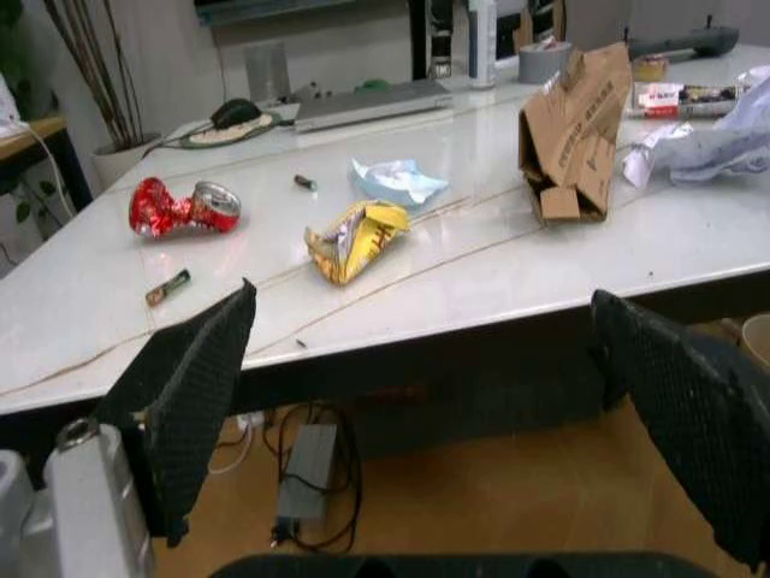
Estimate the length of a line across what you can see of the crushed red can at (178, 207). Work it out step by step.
Physical span ≈ 12.3 cm
Edges: (130, 207), (240, 207)
Apparent span = 240 − 130 = 110 px
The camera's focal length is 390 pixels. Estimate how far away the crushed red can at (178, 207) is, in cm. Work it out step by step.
Distance = focal length × physical span / apparent span = 390 × 12.3 / 110 = 43.6 cm
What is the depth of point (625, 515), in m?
0.994
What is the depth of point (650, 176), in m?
0.433
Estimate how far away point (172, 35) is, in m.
2.313
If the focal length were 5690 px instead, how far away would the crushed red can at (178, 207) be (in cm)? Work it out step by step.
Distance = focal length × physical span / apparent span = 5690 × 12.3 / 110 = 636.2 cm
